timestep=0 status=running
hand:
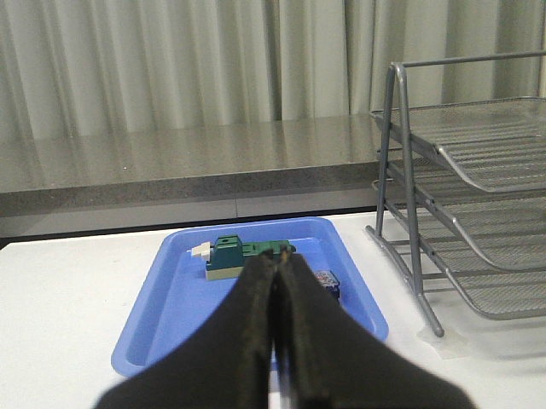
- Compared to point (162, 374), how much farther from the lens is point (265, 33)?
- around 112.1 cm
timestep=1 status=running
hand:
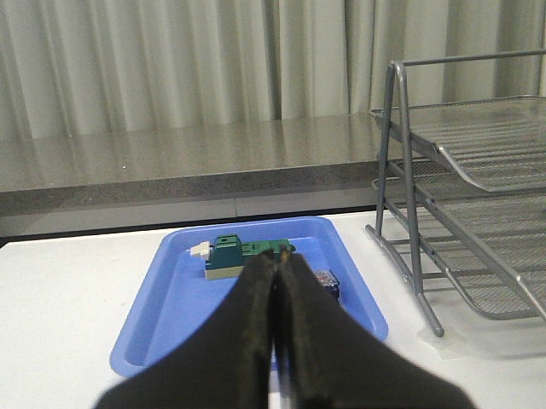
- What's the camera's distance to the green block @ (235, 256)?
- around 55.2 cm
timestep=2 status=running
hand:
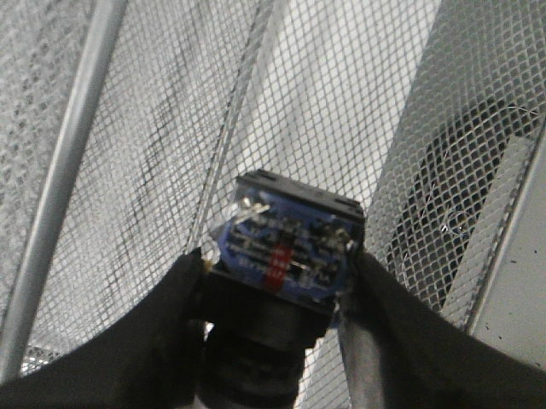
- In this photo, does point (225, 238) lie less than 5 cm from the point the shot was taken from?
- no
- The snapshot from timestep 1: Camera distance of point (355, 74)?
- around 123.9 cm
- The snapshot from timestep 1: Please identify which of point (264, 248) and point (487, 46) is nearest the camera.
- point (264, 248)
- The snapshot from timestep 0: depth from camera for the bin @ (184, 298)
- around 51.8 cm
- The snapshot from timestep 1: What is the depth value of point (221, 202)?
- around 74.7 cm
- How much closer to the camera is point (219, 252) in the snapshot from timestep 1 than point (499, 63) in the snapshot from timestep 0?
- 70.2 cm
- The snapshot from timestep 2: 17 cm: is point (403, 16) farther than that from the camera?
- yes
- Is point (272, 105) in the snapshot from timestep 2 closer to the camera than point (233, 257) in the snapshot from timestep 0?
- yes
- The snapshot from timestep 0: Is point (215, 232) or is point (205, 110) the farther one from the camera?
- point (205, 110)
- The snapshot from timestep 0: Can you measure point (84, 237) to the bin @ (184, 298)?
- around 32.2 cm
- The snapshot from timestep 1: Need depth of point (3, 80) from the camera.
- around 118.8 cm
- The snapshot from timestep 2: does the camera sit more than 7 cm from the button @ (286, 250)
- yes
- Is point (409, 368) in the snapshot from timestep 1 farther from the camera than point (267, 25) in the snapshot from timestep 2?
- no
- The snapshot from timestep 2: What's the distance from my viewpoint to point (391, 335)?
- around 7.7 cm
